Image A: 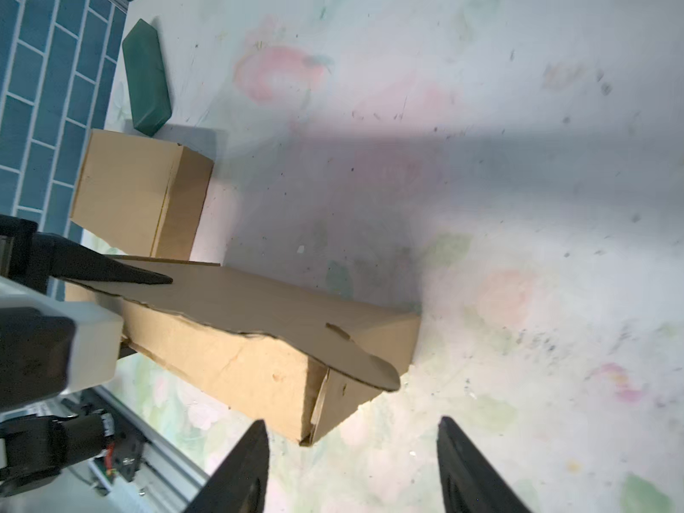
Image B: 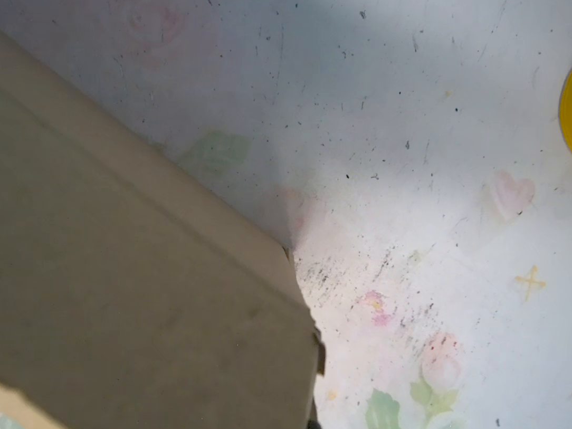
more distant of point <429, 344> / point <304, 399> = Point <429, 344>.
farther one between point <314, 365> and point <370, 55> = Point <370, 55>.
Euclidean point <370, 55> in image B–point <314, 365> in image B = 22.2 cm.
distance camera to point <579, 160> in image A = 23.6 cm.
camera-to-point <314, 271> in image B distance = 26.1 cm.
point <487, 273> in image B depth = 27.1 cm.
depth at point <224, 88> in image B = 25.5 cm.
